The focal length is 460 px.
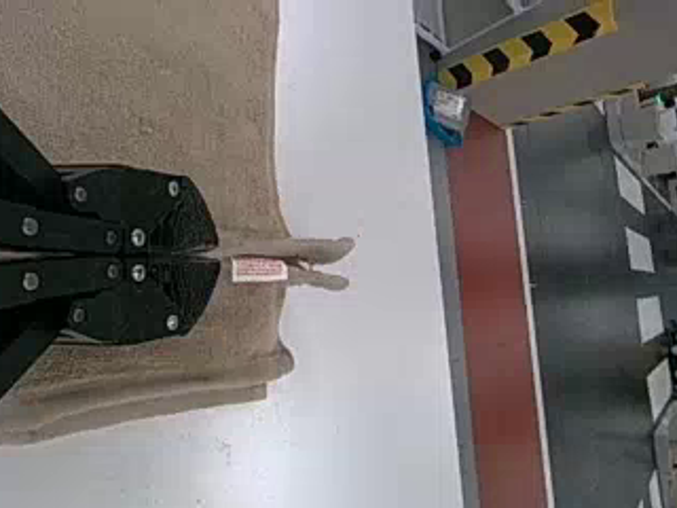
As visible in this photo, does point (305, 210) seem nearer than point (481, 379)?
Yes

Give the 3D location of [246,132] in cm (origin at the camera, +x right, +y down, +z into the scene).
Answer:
(-6.2, -8.3, 31.7)

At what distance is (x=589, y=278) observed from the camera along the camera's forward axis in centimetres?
403.3

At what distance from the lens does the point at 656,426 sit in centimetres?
543.5

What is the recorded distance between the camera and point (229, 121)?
310 millimetres

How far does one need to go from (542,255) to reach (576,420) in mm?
1255

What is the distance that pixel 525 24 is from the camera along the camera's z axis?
6.380 ft

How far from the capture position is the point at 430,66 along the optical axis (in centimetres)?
222.1

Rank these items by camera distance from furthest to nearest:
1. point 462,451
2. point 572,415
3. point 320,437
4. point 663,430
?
1. point 663,430
2. point 572,415
3. point 462,451
4. point 320,437

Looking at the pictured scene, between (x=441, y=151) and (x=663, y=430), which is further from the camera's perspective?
(x=663, y=430)

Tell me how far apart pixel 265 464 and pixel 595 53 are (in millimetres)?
2327

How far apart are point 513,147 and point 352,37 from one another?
285.5 cm

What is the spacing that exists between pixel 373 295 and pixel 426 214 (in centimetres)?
12.3

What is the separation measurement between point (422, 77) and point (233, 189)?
6.789 ft

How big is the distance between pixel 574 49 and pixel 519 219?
117.4 cm

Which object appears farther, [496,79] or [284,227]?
[496,79]

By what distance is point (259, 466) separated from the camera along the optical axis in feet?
0.937

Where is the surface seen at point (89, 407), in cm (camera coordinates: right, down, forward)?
(-11.6, 7.2, 22.3)

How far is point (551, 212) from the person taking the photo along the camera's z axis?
136.20 inches

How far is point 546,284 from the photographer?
3144mm

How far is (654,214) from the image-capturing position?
7985mm

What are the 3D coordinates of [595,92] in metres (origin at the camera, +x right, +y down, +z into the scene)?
(1.376, -0.868, 2.345)

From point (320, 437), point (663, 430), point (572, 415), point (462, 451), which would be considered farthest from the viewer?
point (663, 430)
